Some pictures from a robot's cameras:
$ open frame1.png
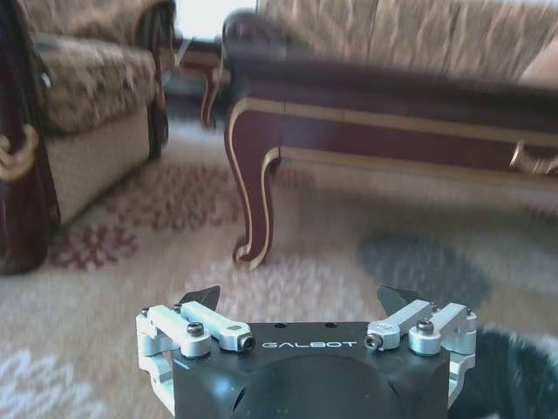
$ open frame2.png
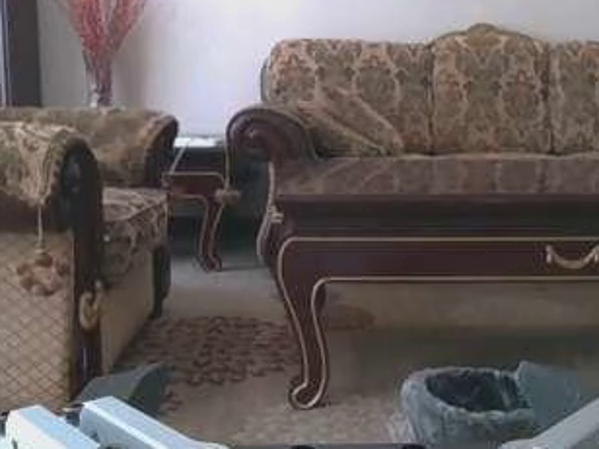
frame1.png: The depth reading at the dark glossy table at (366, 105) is 0.69 m.
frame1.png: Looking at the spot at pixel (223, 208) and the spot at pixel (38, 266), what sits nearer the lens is the spot at pixel (38, 266).
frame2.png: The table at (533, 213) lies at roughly 1.70 m from the camera.
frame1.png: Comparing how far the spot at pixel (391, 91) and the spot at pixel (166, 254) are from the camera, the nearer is the spot at pixel (391, 91).
